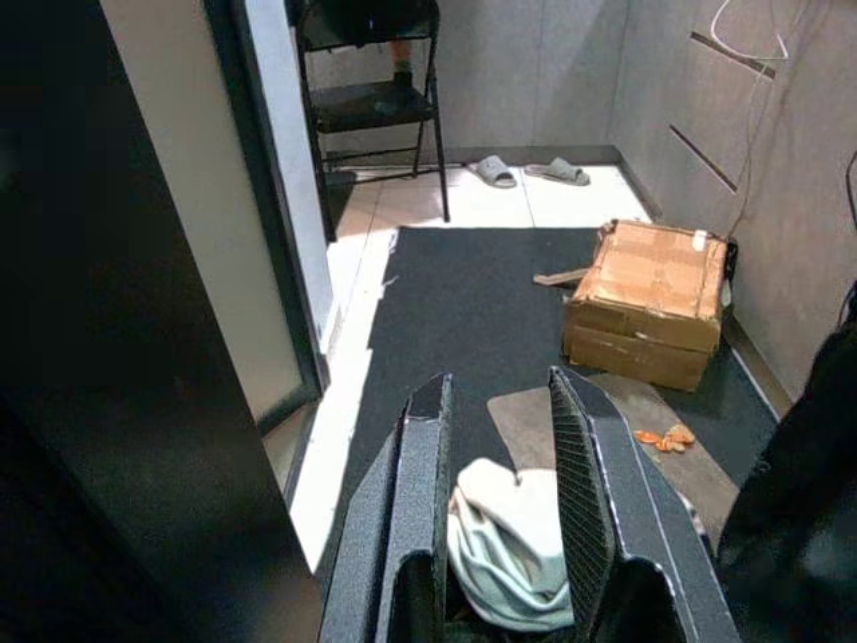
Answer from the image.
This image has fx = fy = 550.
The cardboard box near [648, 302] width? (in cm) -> roughly 27.7 cm
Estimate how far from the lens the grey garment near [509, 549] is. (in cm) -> roughly 36.1 cm
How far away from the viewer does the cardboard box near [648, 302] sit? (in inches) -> roughly 43.1 in
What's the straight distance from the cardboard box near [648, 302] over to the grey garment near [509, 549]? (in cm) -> roughly 84.6 cm
